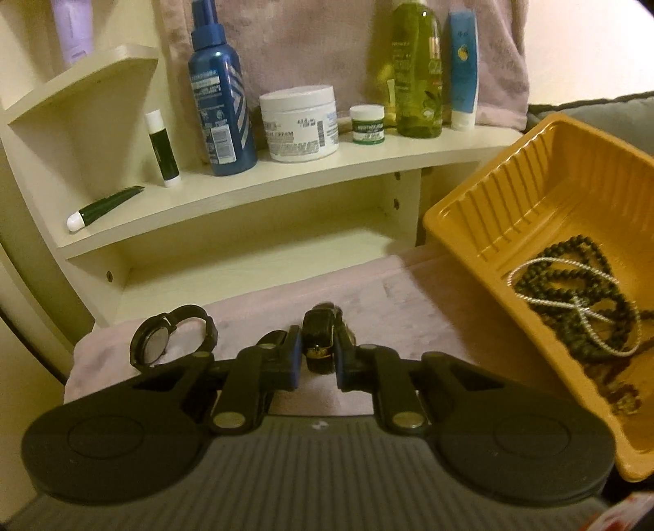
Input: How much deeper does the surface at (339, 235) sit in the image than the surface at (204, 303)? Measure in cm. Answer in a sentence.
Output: The extra depth of the surface at (339, 235) over the surface at (204, 303) is 5.9 centimetres.
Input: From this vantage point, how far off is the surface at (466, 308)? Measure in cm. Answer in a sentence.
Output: The estimated depth of the surface at (466, 308) from the camera is 22.0 centimetres.
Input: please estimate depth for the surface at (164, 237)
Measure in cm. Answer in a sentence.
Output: The surface at (164, 237) has a depth from the camera of 31.9 centimetres.
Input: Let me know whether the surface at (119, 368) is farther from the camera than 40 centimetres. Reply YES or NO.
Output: NO
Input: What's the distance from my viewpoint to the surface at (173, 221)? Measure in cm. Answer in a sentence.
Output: The camera sees the surface at (173, 221) at a depth of 21.3 centimetres.
